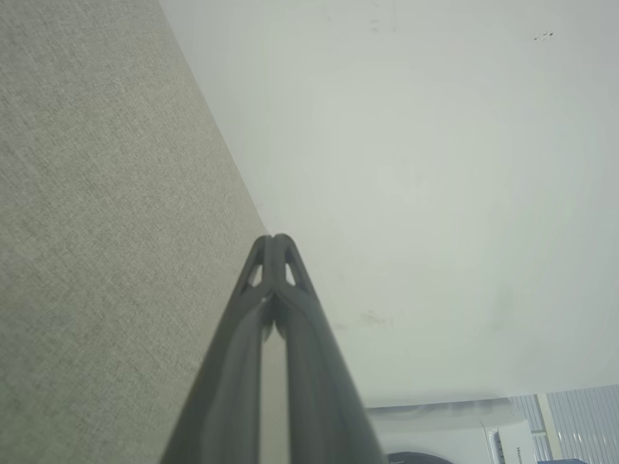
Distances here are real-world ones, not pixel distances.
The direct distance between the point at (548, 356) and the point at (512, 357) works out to 0.092 m.
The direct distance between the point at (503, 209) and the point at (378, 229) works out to 0.269 m.
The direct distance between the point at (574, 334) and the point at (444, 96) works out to 0.788 m.
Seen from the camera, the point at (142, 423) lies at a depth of 0.183 m.
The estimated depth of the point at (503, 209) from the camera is 0.716 m.
